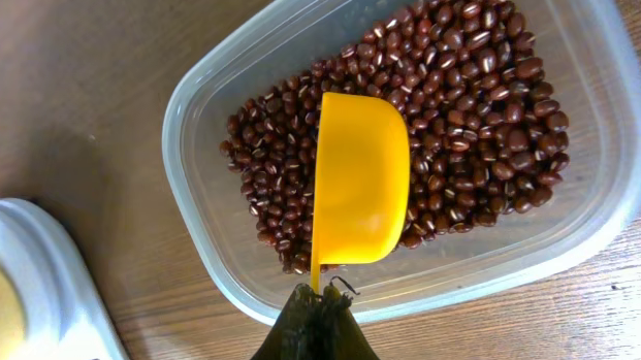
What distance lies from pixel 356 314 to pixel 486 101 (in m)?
0.10

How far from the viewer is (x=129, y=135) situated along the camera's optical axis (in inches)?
9.87

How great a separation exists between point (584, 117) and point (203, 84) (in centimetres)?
13.4

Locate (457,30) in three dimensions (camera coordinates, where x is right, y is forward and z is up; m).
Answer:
(0.050, 0.122, 0.055)

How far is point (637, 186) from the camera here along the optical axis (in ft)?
0.29

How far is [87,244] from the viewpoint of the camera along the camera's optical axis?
290 millimetres

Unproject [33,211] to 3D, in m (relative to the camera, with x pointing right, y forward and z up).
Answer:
(-0.243, 0.281, -0.027)

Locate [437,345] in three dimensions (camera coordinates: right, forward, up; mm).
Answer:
(67, 191, -95)

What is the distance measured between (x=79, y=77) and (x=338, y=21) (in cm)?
23.8

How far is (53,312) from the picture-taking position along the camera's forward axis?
267 mm

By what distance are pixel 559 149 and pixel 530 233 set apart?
32 millimetres

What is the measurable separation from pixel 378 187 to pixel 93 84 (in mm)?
258

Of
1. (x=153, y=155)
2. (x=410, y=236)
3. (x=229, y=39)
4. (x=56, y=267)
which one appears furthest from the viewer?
(x=56, y=267)

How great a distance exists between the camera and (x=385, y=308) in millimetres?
119

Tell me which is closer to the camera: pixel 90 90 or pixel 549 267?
pixel 549 267

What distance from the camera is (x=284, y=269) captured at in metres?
0.16

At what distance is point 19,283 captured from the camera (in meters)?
0.27

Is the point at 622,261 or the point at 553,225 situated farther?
the point at 622,261

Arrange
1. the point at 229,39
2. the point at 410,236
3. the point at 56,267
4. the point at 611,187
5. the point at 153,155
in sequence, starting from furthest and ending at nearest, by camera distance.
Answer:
the point at 56,267, the point at 153,155, the point at 410,236, the point at 229,39, the point at 611,187

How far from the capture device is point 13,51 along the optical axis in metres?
0.28

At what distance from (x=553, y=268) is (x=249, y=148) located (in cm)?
13.0

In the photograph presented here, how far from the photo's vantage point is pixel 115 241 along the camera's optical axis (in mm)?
276

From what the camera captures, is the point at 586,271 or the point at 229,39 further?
the point at 586,271
